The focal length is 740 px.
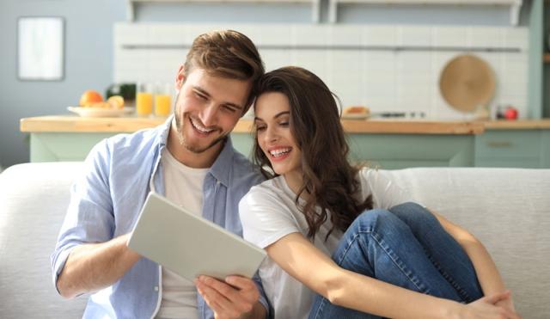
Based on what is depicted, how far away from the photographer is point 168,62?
5.57 metres

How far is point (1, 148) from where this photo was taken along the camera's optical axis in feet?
18.5

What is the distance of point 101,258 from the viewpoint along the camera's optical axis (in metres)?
1.66

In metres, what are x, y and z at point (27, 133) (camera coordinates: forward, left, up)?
(5.61, 1.87, 0.19)

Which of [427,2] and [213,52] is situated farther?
[427,2]

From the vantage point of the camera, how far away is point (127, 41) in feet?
18.3

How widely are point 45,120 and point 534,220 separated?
6.71ft

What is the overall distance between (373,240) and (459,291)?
10.3 inches

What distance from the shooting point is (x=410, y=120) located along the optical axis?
11.2 ft

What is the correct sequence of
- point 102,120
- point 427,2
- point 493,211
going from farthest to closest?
1. point 427,2
2. point 102,120
3. point 493,211

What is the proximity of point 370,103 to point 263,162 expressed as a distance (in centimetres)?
365

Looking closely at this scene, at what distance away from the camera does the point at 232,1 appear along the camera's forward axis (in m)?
5.56

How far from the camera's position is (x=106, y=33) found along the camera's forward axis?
562 centimetres

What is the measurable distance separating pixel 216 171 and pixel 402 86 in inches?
151

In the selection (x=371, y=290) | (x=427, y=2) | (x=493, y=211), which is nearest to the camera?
(x=371, y=290)

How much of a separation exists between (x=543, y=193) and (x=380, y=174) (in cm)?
54

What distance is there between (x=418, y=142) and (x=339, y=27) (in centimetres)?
247

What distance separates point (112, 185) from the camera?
1.92m

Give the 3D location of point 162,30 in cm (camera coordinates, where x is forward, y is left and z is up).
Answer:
(556, 84, 97)

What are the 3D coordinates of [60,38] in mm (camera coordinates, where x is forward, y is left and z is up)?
(5621, 1625, 918)

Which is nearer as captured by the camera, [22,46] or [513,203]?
[513,203]

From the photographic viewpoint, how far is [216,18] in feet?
18.5

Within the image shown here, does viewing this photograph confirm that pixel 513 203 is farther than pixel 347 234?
Yes
